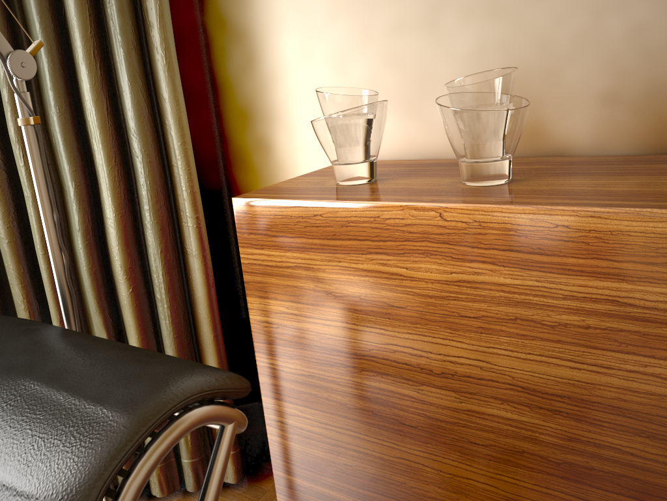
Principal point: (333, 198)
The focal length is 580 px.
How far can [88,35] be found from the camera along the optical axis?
141 cm

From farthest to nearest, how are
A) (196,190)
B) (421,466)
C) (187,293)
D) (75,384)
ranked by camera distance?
(187,293) → (196,190) → (421,466) → (75,384)

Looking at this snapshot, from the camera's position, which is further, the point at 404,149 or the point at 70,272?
the point at 70,272

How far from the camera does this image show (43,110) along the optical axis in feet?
4.86

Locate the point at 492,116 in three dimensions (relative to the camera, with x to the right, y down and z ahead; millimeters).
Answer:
(251, -130, 909)

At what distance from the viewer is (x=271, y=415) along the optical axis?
1213mm

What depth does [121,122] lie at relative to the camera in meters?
1.52

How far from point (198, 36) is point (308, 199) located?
2.84 feet

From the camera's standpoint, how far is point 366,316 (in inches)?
39.9

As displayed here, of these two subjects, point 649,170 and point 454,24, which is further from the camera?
point 454,24

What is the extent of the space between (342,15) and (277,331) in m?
0.77

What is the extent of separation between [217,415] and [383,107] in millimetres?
649

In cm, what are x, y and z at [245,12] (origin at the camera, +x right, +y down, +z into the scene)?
(-24, -51, 157)

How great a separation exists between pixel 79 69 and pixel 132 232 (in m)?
0.43

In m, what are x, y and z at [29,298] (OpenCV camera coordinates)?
(-0.81, 0.27, 1.53)

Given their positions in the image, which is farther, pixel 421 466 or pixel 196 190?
pixel 196 190

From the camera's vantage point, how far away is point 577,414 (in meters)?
0.84

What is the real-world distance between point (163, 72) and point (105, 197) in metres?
0.35

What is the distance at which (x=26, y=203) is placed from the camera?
148cm

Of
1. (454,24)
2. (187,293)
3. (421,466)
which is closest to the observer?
(421,466)

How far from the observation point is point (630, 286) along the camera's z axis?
0.76 m

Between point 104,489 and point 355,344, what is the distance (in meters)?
0.56

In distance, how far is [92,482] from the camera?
1.76ft
